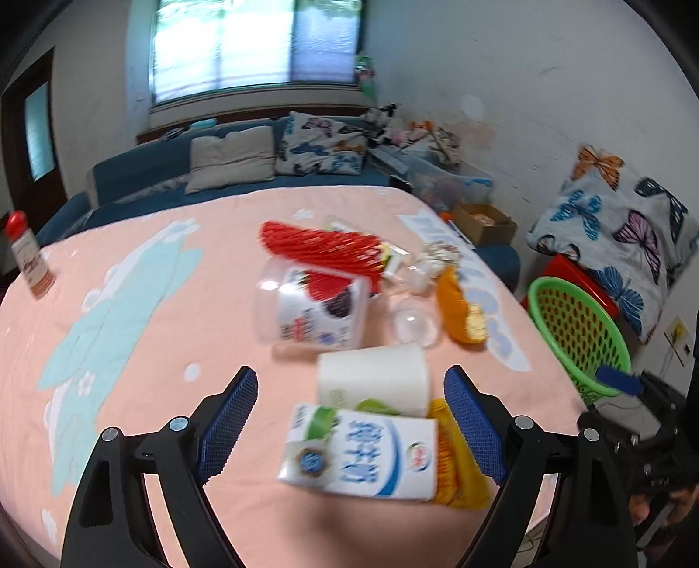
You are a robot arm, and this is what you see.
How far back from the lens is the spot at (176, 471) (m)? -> 0.049 m.
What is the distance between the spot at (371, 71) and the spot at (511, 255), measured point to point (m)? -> 1.746 m.
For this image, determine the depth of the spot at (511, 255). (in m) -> 1.045 m.
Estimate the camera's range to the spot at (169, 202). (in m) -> 1.320 m.
